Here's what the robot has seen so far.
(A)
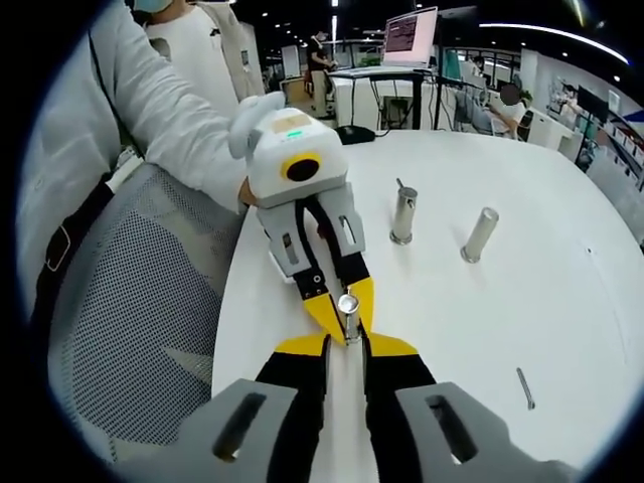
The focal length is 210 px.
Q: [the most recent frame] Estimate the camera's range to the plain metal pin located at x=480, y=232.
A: 17.9 cm
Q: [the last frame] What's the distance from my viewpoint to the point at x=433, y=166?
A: 35.2 cm
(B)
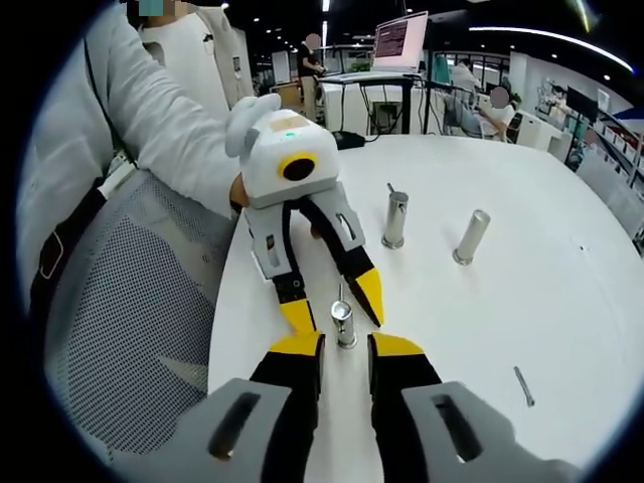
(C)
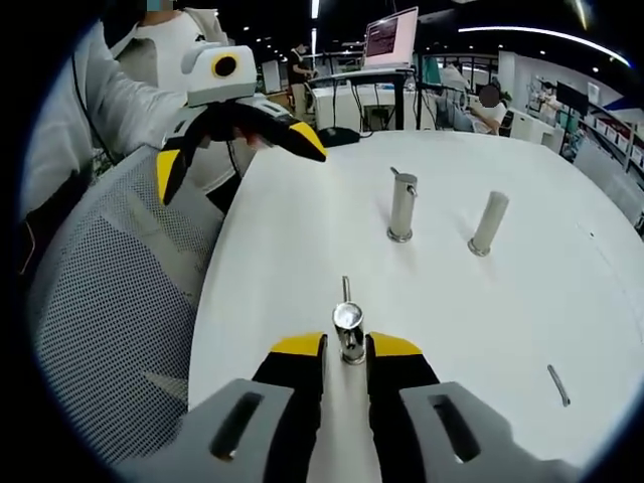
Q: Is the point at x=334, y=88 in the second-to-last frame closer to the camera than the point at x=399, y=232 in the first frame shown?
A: Nope
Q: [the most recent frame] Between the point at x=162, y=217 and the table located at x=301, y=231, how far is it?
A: 17.2 cm
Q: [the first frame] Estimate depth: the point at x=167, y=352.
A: 15.1 cm
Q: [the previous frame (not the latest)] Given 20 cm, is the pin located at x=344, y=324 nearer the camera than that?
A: Yep
